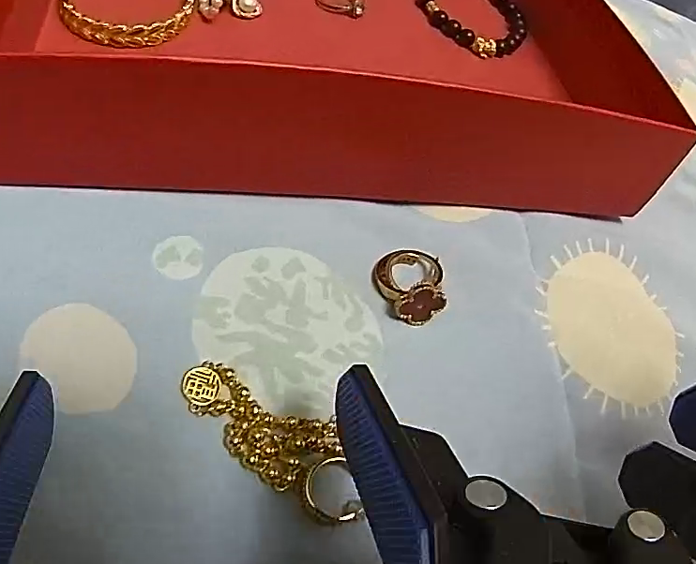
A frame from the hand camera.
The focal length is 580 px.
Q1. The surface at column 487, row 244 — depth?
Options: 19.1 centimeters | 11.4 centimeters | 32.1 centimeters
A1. 19.1 centimeters

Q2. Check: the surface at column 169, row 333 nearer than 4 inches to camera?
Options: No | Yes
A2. No

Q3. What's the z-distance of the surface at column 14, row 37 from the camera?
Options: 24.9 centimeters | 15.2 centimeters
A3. 15.2 centimeters

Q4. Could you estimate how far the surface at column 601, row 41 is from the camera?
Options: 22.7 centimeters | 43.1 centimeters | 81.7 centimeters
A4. 22.7 centimeters

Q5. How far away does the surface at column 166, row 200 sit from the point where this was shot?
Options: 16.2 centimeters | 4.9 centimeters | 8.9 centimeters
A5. 16.2 centimeters

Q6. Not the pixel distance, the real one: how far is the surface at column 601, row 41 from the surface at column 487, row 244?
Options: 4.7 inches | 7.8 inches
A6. 4.7 inches

